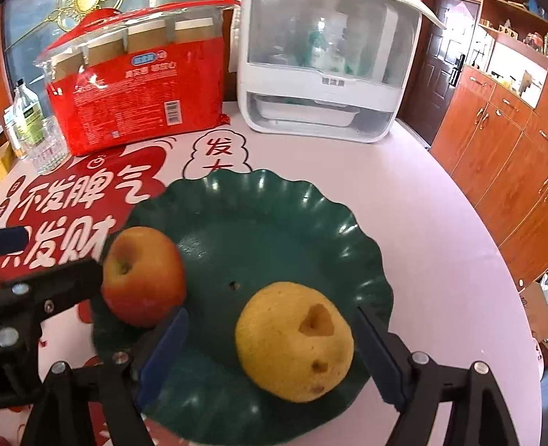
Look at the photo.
Give me the depth of the surface at x=294, y=173.
[A] 29.5 cm
[B] 15.9 cm
[A] 29.5 cm
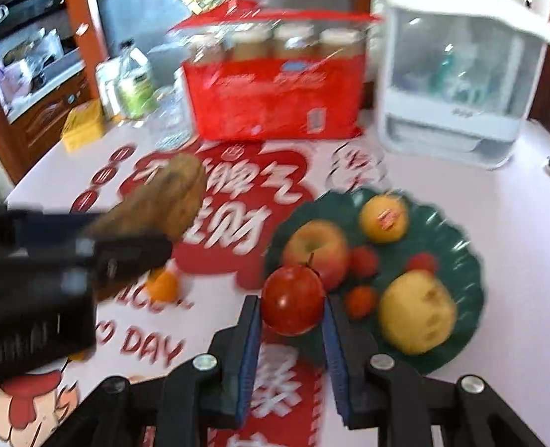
Give me the depth of the surface at x=392, y=42.
[A] 16.0 cm
[B] 34.2 cm
[C] 73.0 cm
[D] 156.2 cm
[B] 34.2 cm
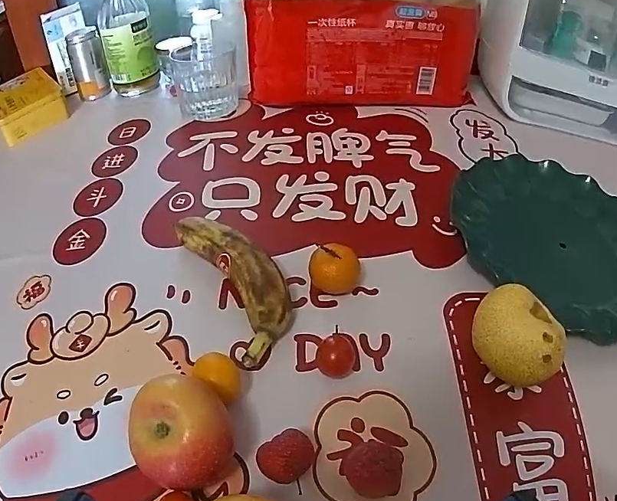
Give me the depth of the surface at x=118, y=162.
[A] 31.9 cm
[B] 51.2 cm
[B] 51.2 cm
